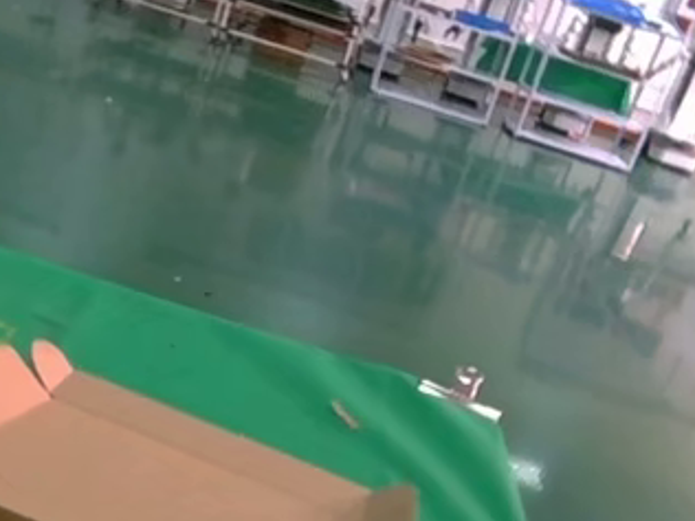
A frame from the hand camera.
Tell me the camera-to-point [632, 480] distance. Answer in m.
Roughly 2.52 meters.
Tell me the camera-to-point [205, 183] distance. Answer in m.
Roughly 3.54 meters.
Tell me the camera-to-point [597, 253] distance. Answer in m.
Roughly 4.33 meters.
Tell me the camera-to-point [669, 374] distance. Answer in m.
Roughly 3.33 meters.
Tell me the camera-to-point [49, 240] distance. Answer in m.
Roughly 2.65 meters.
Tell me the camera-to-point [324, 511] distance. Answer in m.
Roughly 0.55 meters.
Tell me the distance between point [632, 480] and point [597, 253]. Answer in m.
About 1.97 meters, straight-line.
